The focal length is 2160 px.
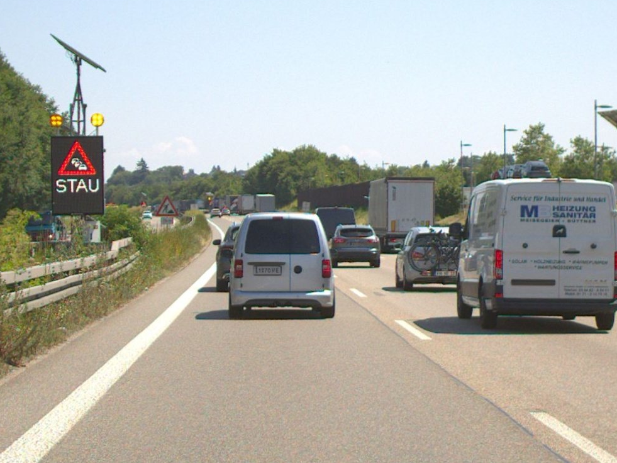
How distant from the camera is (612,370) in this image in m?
23.1

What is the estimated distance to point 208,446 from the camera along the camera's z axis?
49.1ft

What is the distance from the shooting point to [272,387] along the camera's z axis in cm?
2025

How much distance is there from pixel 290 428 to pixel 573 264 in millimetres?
15160

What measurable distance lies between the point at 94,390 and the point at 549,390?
4.19 meters

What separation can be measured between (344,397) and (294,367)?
169 inches

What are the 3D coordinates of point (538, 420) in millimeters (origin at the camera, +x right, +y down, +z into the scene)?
(1823, 1484, 17045)

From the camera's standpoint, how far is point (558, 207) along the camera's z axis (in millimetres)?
30913

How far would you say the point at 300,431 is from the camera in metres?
16.0

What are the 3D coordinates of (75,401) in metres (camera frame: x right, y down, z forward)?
(-2.02, 1.46, 18.67)

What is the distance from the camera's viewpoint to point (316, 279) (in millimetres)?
34696

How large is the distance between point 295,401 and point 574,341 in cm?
1063

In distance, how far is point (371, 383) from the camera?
20709mm

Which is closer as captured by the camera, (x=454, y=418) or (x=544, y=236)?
(x=454, y=418)

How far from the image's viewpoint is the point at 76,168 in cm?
5623

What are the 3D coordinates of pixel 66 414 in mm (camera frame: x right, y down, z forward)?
(-1942, 1458, 17260)

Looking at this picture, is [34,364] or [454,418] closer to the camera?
[454,418]

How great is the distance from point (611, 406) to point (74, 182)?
38.9 metres

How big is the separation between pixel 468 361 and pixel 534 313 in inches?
310

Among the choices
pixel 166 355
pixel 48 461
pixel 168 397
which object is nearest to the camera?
pixel 48 461

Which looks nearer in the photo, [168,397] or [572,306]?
[168,397]

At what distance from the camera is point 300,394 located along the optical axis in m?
19.4

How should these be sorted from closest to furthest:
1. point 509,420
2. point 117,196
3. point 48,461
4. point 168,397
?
1. point 48,461
2. point 509,420
3. point 168,397
4. point 117,196
